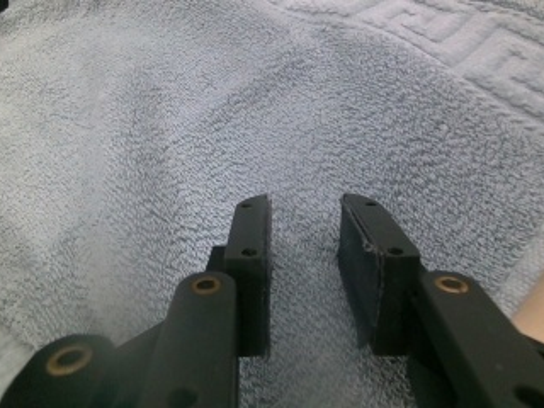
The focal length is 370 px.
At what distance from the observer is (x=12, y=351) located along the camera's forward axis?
0.367 feet

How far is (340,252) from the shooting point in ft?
0.334

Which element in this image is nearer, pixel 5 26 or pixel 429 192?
pixel 429 192

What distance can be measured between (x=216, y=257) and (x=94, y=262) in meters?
0.065

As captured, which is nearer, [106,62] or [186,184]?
[186,184]

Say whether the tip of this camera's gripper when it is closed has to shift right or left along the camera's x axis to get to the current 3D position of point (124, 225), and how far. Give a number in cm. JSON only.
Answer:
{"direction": "left", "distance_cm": 6.2}

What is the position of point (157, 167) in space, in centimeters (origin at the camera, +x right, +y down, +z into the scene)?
(-4.5, -1.4, 14.4)

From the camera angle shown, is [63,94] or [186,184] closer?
[186,184]

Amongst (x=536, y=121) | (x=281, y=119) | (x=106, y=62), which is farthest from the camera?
(x=106, y=62)

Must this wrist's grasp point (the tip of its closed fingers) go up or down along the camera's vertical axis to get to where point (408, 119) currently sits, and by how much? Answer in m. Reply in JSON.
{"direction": "up", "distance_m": 0.038}

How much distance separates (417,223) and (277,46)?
11.2 centimetres

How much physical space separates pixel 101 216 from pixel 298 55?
0.365 ft

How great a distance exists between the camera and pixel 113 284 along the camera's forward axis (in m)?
0.118

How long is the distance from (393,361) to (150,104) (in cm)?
14.3

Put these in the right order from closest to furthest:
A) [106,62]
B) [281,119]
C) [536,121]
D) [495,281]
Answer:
[495,281]
[536,121]
[281,119]
[106,62]

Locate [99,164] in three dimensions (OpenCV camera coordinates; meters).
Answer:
(-0.072, -0.017, 0.154)

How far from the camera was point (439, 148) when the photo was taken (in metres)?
0.126

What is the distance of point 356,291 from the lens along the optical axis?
88 mm

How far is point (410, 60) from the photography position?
159mm

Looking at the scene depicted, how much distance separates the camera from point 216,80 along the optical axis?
17.2 cm

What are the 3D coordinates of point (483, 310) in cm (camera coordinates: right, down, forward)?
(3.5, 1.7, 6.0)

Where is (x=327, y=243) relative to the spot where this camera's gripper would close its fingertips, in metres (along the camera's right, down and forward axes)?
(0.008, 0.006, -0.001)

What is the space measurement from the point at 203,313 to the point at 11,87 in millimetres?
206

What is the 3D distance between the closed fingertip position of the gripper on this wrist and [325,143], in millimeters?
42

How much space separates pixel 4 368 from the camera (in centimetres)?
10.9

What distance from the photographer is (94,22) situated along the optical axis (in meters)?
0.220

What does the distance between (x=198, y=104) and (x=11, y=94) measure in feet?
0.364
